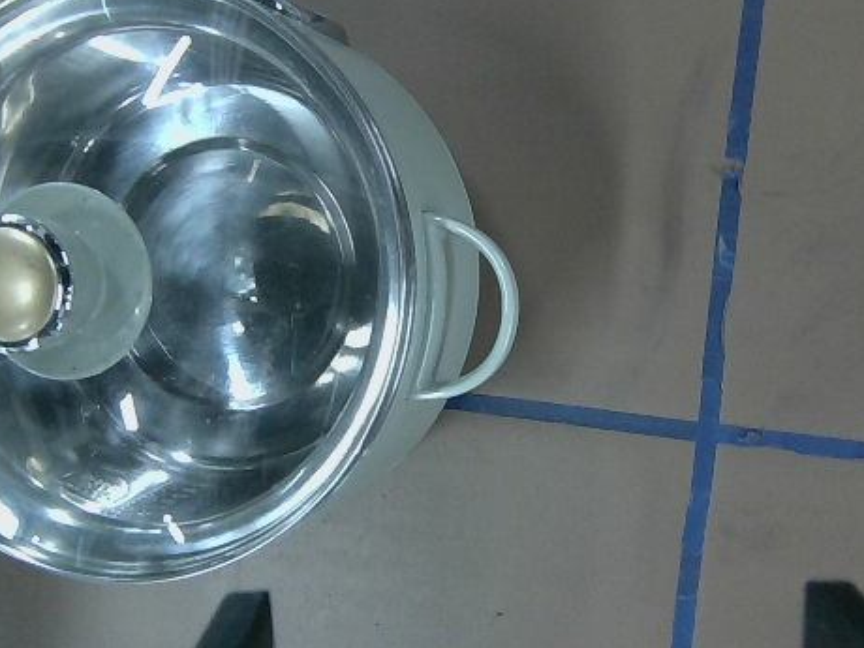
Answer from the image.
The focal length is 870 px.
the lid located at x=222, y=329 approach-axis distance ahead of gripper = 10.7 inches
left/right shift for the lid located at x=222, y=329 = left 5.3 inches
